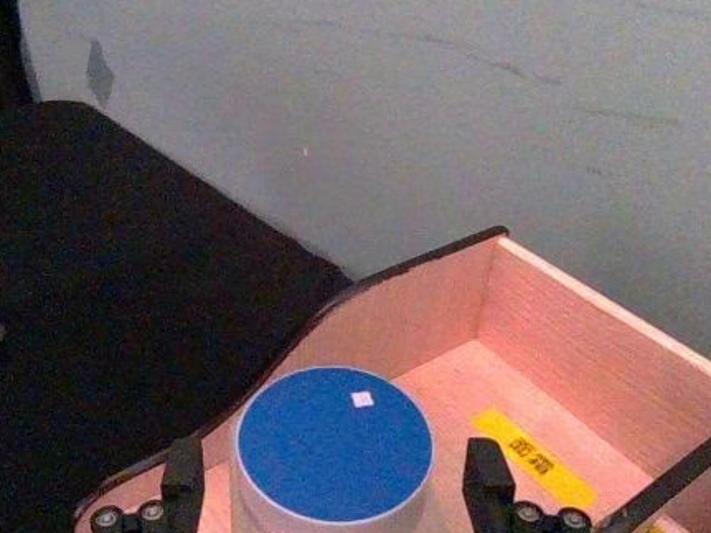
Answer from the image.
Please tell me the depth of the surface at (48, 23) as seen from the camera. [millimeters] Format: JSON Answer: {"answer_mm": 732}
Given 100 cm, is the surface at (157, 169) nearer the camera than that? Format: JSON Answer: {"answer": true}
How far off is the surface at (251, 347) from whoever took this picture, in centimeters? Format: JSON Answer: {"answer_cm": 41.0}
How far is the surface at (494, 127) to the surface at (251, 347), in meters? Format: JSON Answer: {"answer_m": 0.197}
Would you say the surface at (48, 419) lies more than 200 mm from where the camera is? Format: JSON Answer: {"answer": true}
